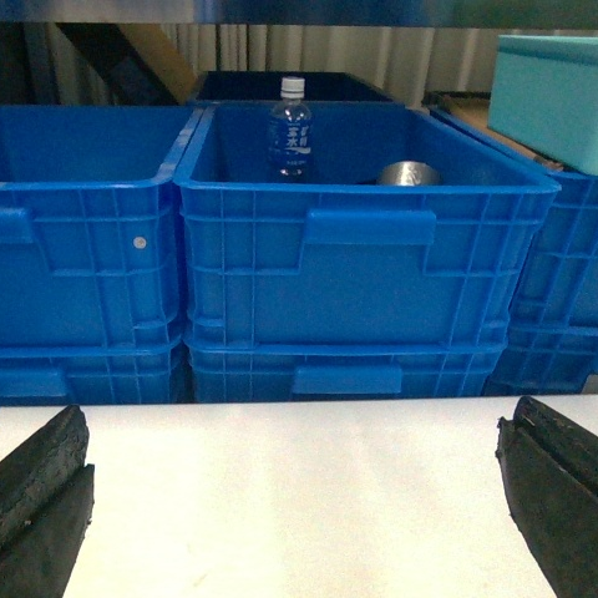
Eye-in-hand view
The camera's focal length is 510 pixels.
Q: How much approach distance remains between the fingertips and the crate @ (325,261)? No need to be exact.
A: 13 inches
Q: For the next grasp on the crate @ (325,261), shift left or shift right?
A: Right
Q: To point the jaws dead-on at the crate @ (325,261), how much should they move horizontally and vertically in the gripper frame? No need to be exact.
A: 2 inches to the right, 4 inches down
